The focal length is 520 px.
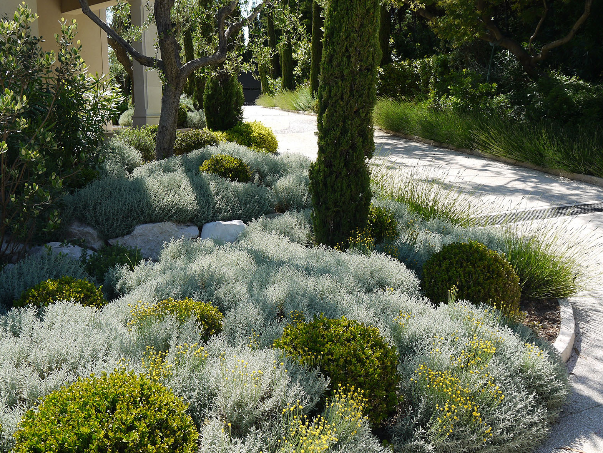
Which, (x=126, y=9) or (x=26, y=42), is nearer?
(x=26, y=42)

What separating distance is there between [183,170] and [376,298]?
381 cm

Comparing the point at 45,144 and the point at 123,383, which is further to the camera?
the point at 45,144

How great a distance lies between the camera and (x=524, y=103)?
1223 cm

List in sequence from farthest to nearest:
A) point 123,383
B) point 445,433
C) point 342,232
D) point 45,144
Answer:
point 342,232 > point 45,144 > point 445,433 > point 123,383

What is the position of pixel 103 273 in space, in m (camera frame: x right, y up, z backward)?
(-1.74, -0.41, -4.49)

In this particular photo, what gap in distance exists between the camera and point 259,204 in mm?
6361

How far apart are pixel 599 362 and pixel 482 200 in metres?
3.86

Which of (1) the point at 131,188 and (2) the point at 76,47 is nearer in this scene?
(2) the point at 76,47

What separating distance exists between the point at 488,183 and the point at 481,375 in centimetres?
651

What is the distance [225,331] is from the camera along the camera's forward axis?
3.42 m

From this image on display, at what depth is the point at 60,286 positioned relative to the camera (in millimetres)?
3727

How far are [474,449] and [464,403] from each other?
24 cm

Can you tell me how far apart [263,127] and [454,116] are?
190 inches

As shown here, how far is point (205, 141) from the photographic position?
982cm

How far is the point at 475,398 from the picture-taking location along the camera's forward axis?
3.05 m

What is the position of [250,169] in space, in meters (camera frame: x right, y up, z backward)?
(-0.72, 0.79, -7.25)

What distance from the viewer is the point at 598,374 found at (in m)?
3.93

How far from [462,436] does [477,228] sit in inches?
125

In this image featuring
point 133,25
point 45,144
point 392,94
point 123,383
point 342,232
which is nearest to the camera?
point 123,383

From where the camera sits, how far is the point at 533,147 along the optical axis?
1049 cm

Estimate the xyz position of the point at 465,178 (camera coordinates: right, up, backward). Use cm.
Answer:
(290, 85, -938)

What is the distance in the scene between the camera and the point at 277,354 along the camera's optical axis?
3.03 m
